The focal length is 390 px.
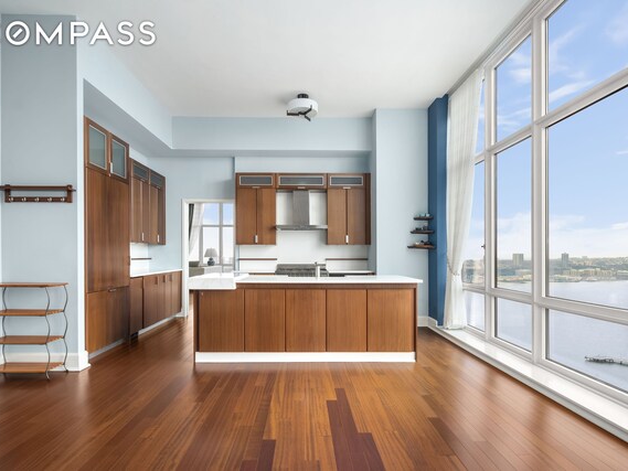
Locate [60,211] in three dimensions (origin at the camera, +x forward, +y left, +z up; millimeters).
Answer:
(3725, 2453, 235)

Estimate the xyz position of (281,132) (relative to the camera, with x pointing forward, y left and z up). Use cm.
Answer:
(632, 52, 167)

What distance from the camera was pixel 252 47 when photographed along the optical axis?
4232 millimetres

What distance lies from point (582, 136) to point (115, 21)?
4.31m

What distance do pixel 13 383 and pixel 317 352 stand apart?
2.78 m

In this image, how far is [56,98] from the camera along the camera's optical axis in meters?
3.71

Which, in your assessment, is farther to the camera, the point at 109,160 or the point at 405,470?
the point at 109,160

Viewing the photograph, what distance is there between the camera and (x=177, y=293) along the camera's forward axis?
671 cm

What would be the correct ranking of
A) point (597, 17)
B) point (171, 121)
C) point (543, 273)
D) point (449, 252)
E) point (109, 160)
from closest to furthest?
point (597, 17), point (543, 273), point (109, 160), point (449, 252), point (171, 121)

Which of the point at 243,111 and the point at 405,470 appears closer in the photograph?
the point at 405,470

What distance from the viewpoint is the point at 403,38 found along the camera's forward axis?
408cm

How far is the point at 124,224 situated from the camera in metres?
4.85

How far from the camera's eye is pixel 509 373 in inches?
142

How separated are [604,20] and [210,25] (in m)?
3.33

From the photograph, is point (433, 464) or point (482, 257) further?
point (482, 257)

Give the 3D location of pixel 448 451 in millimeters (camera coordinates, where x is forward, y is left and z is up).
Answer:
(2240, -774, -1244)

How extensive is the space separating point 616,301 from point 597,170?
974 millimetres

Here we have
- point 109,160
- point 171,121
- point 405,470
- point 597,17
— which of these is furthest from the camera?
point 171,121

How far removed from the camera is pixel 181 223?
6.88 meters

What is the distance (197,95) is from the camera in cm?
546

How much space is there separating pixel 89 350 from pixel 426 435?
11.1 ft

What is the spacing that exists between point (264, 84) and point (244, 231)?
2396 millimetres

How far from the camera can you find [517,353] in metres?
3.99
